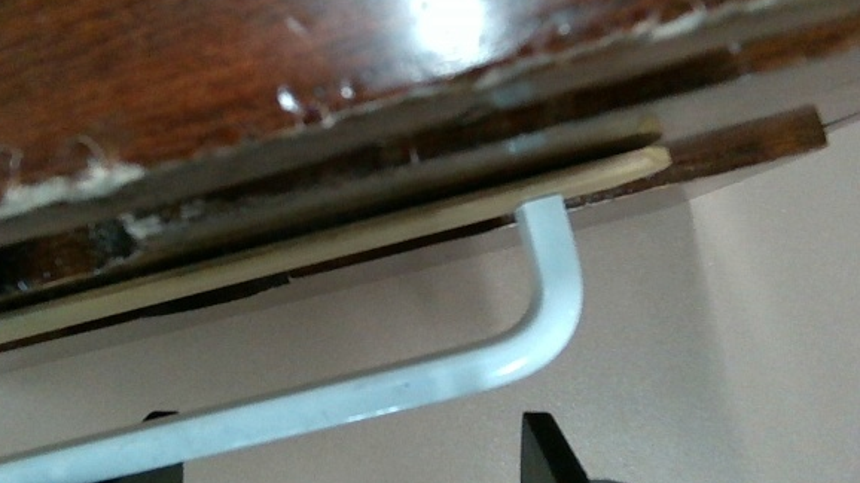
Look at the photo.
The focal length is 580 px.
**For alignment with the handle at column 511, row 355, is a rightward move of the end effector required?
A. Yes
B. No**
A

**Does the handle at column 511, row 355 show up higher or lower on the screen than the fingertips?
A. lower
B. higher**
B

